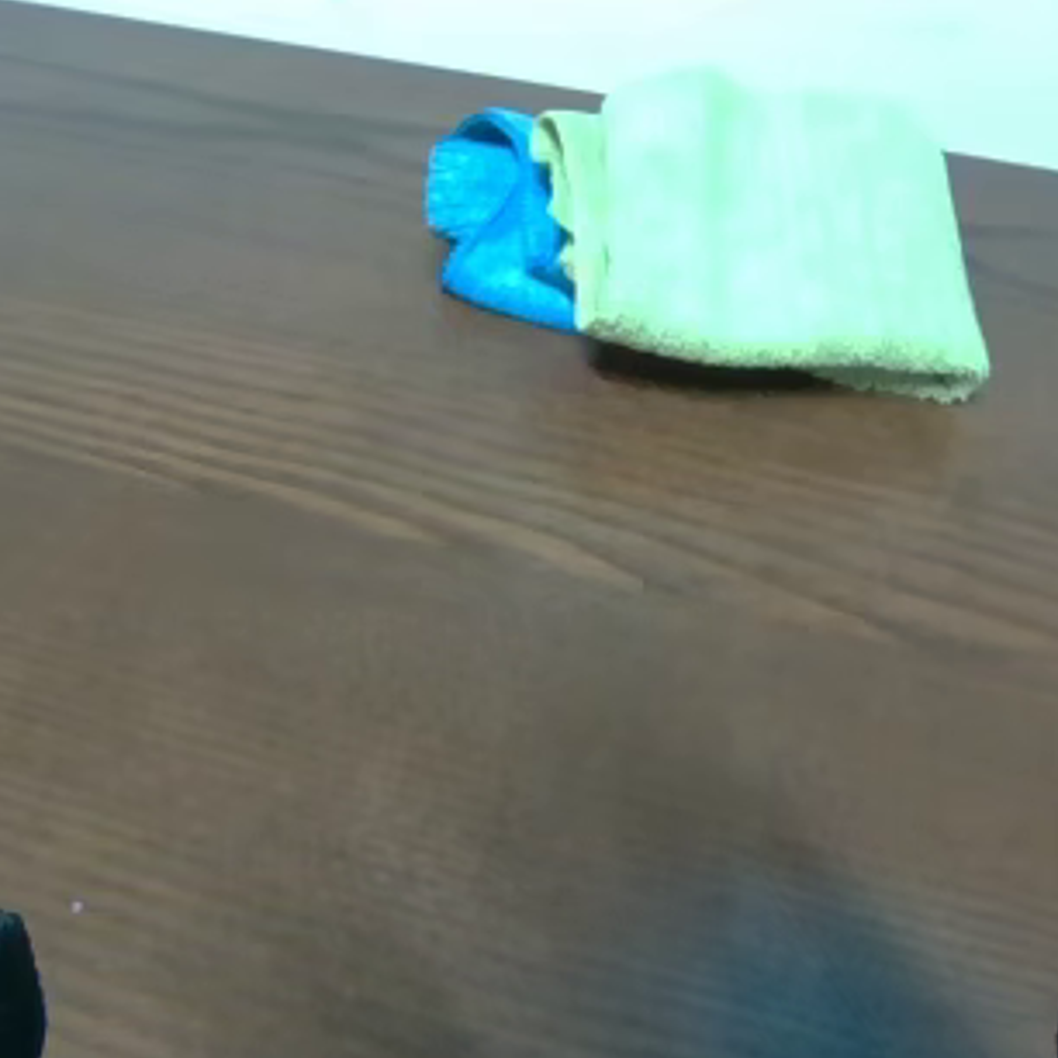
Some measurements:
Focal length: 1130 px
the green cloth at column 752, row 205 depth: 38.2 centimeters.
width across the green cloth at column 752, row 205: 14.3 centimeters.
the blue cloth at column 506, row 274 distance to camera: 41.3 centimeters.
